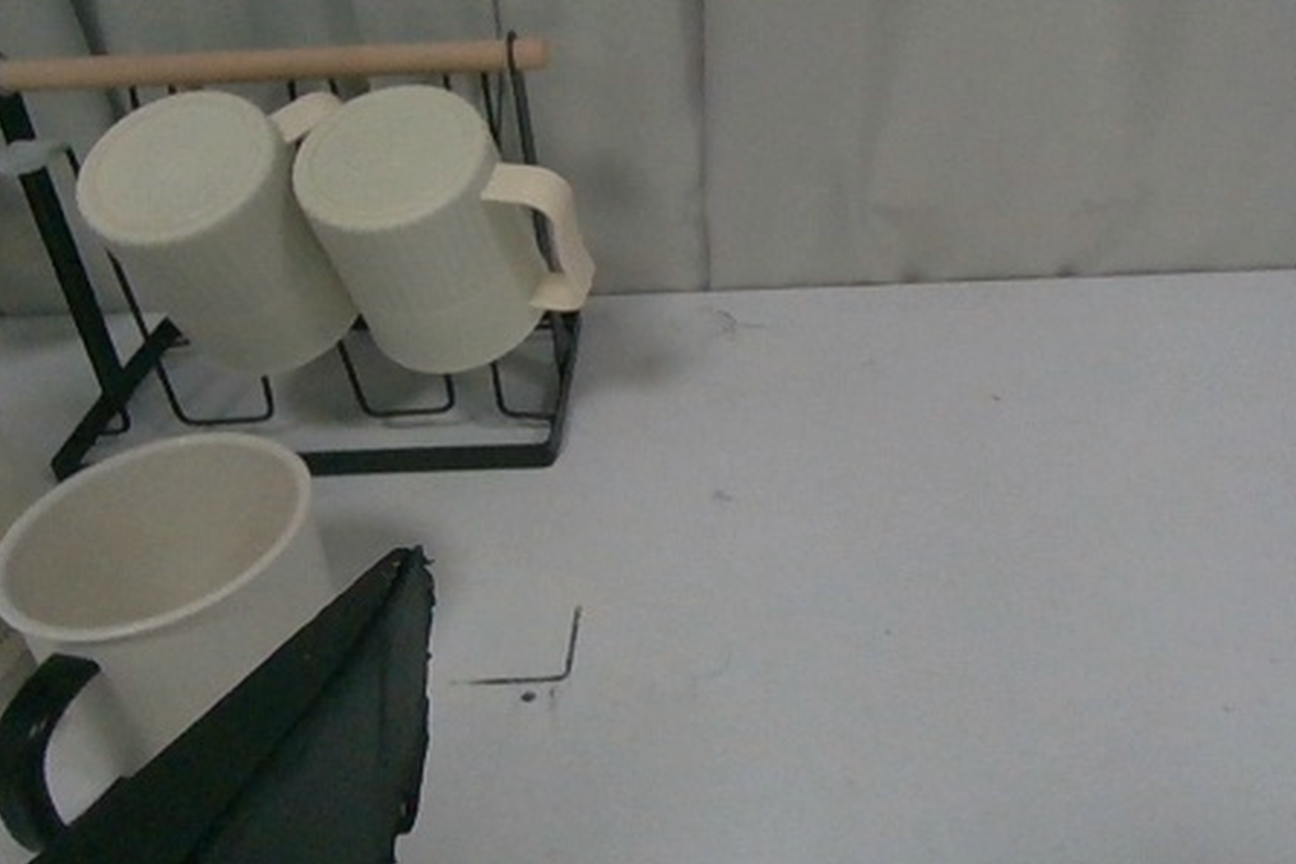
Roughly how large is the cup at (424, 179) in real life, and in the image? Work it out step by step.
Real size ≈ 11.7 cm
Edges: (375, 91), (516, 344)
Size in pixels = √((516 − 375)² + (344 − 91)²) = 290 px
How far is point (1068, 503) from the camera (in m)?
0.494
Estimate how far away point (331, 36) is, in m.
0.554
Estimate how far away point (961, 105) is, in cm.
57.7
